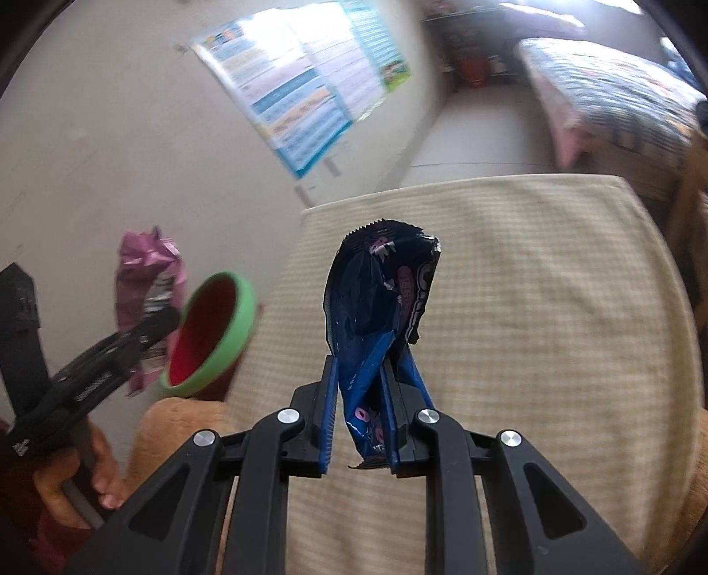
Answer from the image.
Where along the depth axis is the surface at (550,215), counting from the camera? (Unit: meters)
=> 0.263 m
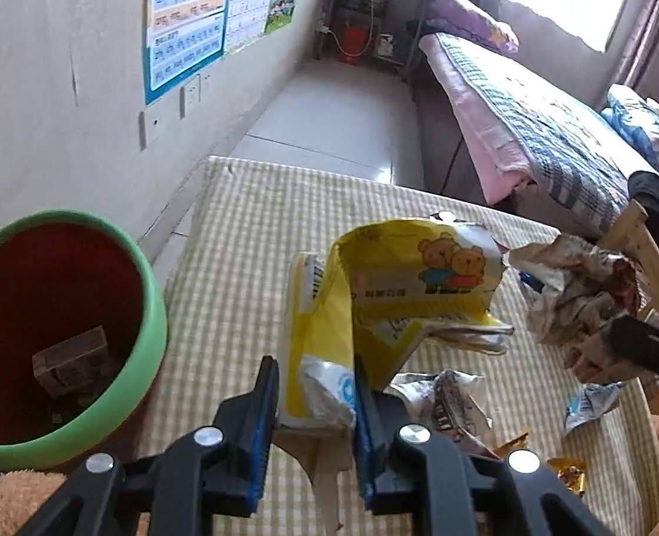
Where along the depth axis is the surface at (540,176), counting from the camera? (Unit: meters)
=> 0.599 m
